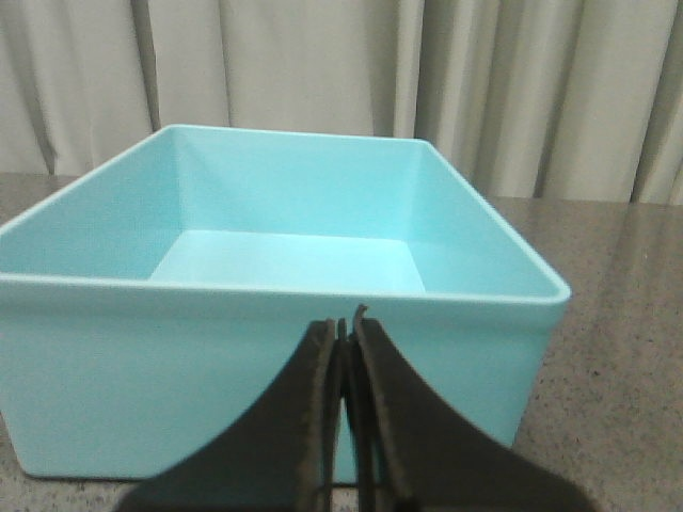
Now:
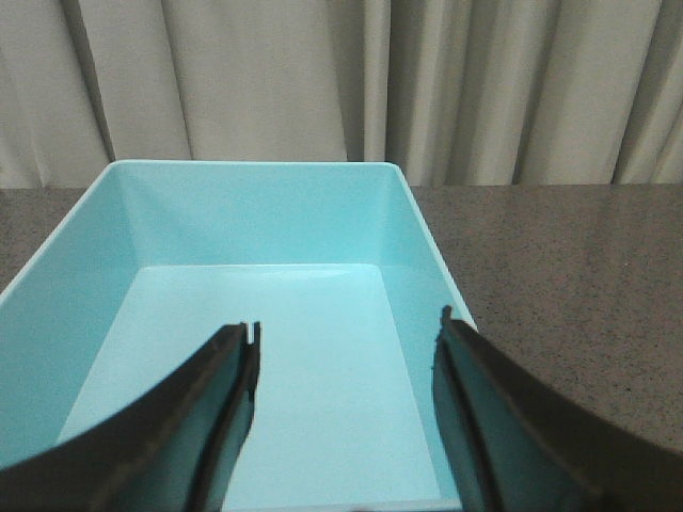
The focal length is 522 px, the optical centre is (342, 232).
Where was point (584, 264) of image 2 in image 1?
[605, 253]
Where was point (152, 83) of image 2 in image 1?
[204, 80]
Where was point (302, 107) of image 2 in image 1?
[337, 110]
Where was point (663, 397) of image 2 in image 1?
out of view
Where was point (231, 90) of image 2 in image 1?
[273, 91]
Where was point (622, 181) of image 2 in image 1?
[640, 201]
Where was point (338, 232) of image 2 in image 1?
[370, 206]
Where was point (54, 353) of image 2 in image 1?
[114, 260]
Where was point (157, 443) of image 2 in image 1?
on the gripper
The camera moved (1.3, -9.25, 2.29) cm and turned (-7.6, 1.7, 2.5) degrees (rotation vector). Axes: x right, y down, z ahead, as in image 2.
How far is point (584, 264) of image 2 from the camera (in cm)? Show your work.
Same point in image 1: (605, 253)
Lens distortion: small
Without the rotation = (605, 253) rotated by (7.6, -1.7, -2.5) degrees = (586, 173)
Parallax in y = 173 - 264 = -91 px
Pixels from centre = 173 - 232 = -59 px
Depth = (focal length × move down - pixels from centre × move ahead) / parallax = (522 × (-9.25) - (-59) × 2.29) / (-91) = (-4828.5 - (-135.11)) / (-91) = -4693.39 / (-91) = 51.6 cm
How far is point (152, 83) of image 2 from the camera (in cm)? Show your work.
Same point in image 1: (204, 80)
Lens distortion: small
Without the rotation = (204, 80) rotated by (7.6, -1.7, -2.5) degrees = (172, 7)
Parallax in y = 7 - 83 = -76 px
Pixels from centre = 7 - 232 = -225 px
Depth = (focal length × move down - pixels from centre × move ahead) / parallax = (522 × (-9.25) - (-225) × 2.29) / (-76) = (-4828.5 - (-515.25)) / (-76) = -4313.25 / (-76) = 56.8 cm
